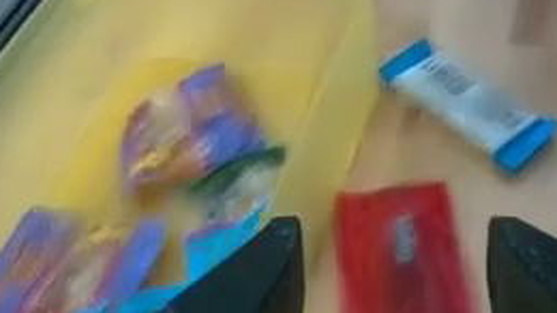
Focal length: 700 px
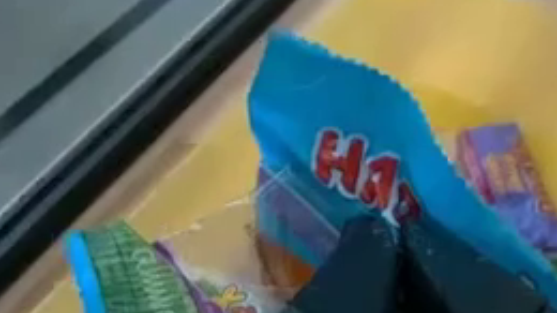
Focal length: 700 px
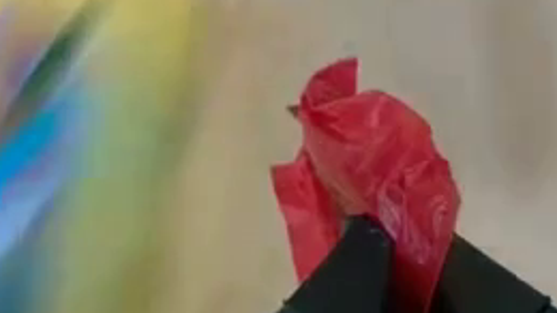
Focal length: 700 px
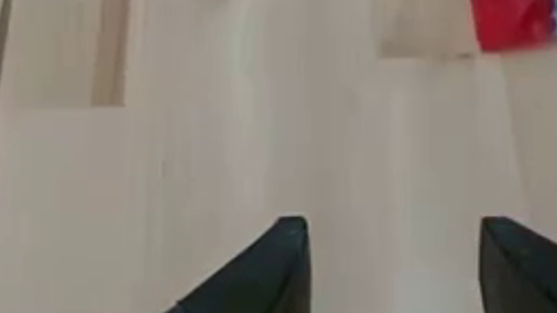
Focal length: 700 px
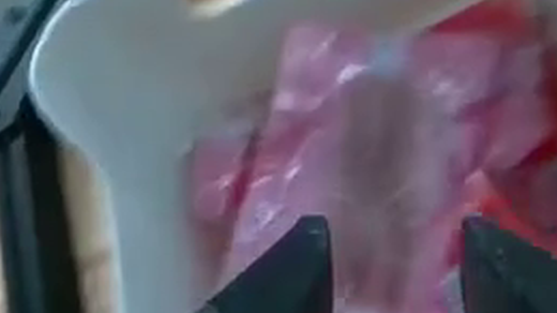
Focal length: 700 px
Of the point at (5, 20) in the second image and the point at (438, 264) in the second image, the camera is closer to the point at (438, 264) in the second image.
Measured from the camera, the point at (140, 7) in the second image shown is 188.5 cm away.
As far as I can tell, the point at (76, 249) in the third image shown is 28.2 cm from the camera.
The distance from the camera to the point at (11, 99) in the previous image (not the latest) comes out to 24.3 cm.
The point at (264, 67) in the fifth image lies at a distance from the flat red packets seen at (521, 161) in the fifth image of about 8.7 cm.
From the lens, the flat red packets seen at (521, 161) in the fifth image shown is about 18.7 cm away.
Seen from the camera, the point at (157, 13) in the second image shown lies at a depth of 185.8 cm.
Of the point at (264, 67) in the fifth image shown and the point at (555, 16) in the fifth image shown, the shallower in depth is the point at (555, 16) in the fifth image shown.
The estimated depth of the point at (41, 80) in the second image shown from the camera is 175.7 cm.
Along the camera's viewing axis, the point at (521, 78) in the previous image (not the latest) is 23.2 cm out.
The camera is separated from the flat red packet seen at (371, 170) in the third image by 10.3 cm.
